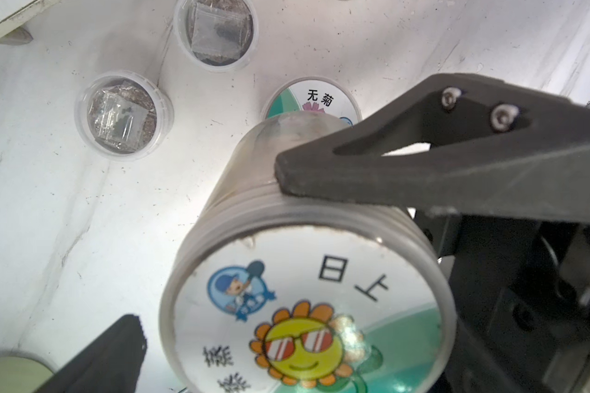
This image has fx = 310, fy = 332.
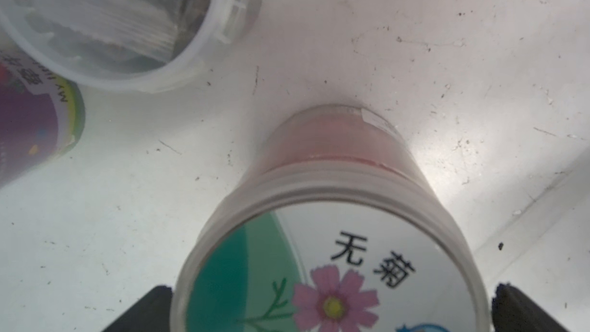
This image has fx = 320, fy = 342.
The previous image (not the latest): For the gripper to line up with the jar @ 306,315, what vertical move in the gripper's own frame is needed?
Up by 0.6 in
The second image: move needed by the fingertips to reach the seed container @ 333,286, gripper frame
Left by 0.1 in, then up by 0.7 in, then back by 0.3 in
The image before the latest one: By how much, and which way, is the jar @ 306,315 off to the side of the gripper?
Right by 0.1 in
